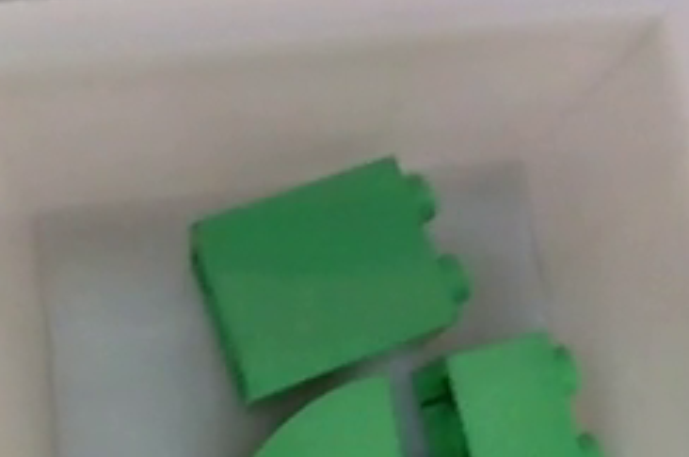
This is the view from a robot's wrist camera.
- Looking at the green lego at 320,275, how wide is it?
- About 0.038 meters.
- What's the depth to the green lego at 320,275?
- It's 0.189 meters away.
